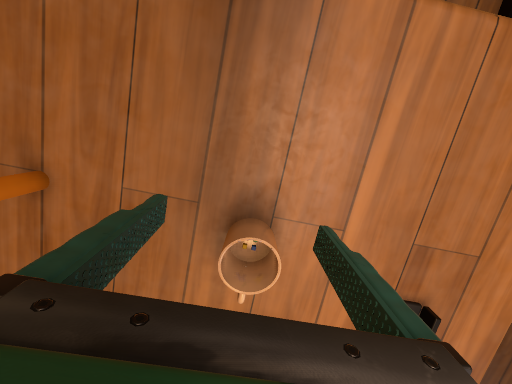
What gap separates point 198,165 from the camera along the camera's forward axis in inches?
15.77

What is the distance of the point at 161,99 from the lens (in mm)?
377

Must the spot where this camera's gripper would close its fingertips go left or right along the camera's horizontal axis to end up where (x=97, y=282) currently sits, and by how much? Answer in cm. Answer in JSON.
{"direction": "left", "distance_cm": 6.1}

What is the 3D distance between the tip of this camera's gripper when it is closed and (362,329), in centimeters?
11.4

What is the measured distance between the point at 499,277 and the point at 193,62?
66.3 centimetres

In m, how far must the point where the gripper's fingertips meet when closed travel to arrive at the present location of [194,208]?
0.23

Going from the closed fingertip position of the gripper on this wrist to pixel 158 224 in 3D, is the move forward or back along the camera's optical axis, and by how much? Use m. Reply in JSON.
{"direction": "back", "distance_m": 0.020}

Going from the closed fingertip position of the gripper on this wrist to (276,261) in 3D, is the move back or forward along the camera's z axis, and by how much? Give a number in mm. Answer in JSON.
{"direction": "forward", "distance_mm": 161}

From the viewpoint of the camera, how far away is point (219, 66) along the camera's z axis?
36.7 cm

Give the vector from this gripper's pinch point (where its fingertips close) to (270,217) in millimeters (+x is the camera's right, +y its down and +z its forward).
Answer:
(36, 18, 217)

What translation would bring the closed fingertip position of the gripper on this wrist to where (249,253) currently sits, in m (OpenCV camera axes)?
(-0.001, 0.083, 0.225)

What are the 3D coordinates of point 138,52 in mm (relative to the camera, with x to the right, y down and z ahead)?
(-175, -208, 361)

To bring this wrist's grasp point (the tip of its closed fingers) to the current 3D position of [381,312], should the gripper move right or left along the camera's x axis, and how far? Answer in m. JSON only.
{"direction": "right", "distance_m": 0.069}

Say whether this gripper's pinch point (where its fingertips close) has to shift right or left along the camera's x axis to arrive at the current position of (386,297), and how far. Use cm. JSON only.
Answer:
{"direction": "right", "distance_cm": 7.5}

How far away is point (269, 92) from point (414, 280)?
431 mm

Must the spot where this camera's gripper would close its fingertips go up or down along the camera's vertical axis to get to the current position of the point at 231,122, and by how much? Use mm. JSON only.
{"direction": "up", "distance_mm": 137}

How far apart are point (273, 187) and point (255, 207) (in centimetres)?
4.7

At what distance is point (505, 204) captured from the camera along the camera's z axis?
0.42 meters

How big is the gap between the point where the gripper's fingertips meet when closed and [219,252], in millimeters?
251

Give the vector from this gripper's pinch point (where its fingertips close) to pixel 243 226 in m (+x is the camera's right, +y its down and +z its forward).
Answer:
(-0.009, 0.027, 0.174)
